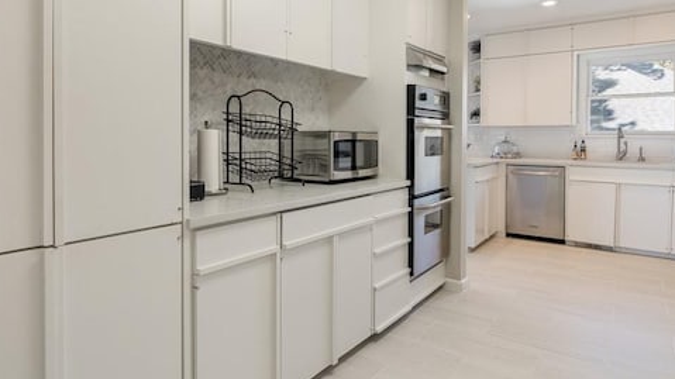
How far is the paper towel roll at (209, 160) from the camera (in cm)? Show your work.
Edges: (209, 127), (210, 194)
Real size: about 31.2 cm
Size in pixels = sqrt((210 - 209)^2 + (194 - 127)^2) = 67 px
Focal length: about 420 px
Distance from the camera = focal length * real size / size in pixels = 420 * 31.2 / 67 = 195.6 cm
